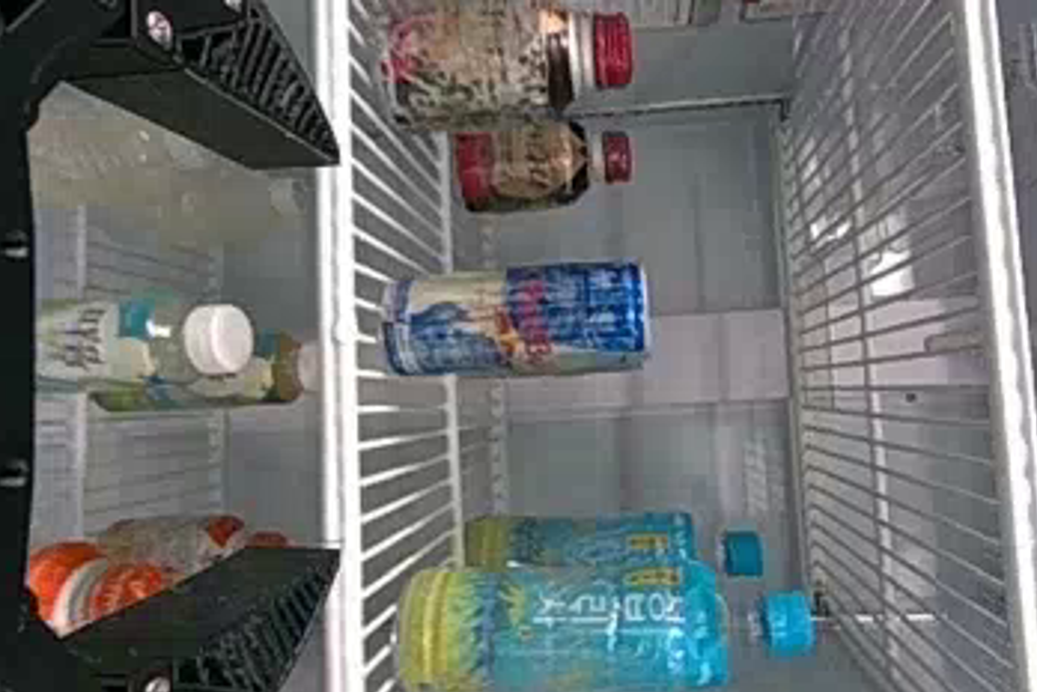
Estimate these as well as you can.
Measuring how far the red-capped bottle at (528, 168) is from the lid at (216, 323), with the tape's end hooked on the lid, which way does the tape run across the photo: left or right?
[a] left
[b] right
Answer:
[b]
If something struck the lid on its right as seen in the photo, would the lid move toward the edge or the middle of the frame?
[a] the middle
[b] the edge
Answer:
[b]
